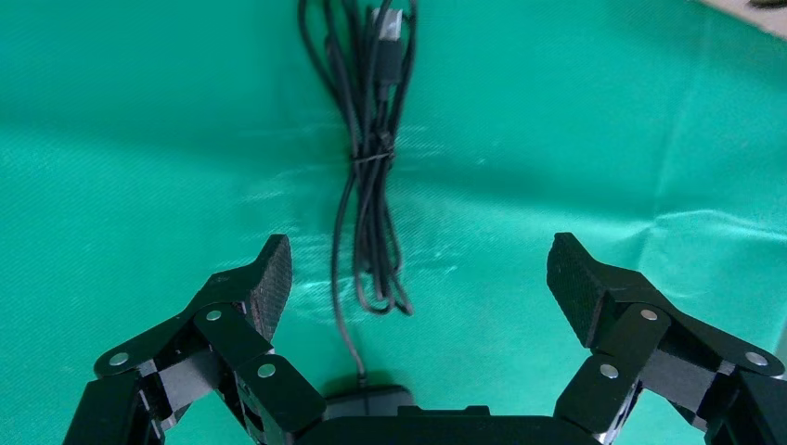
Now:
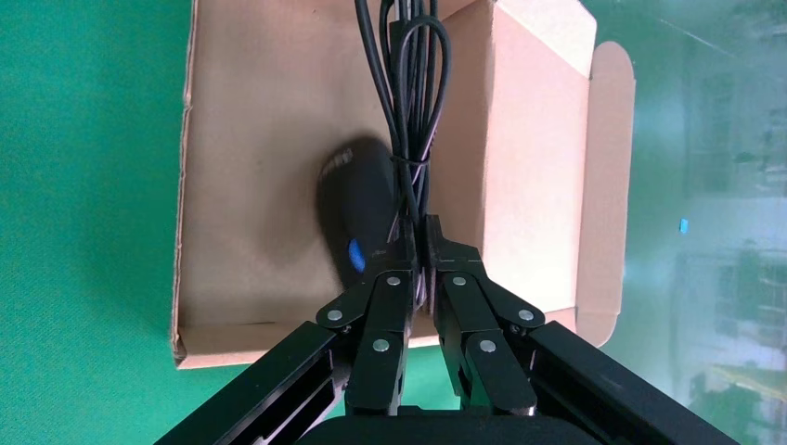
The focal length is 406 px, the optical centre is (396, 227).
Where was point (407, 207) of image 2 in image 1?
moved
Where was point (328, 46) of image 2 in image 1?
out of view
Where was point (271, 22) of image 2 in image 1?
out of view
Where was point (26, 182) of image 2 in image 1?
out of view
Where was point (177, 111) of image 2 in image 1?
out of view
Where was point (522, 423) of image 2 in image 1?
on the gripper
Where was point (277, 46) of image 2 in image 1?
out of view
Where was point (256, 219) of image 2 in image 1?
out of view
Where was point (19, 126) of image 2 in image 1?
out of view
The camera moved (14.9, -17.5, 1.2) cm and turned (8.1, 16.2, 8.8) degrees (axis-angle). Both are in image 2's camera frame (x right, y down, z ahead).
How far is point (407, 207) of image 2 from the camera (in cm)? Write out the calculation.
Match in image 1: it moved, so can't triangulate
Estimated depth ≈ 14.6 cm
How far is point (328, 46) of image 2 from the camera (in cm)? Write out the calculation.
Match in image 1: out of view, so can't triangulate
Estimated depth ≈ 25.9 cm
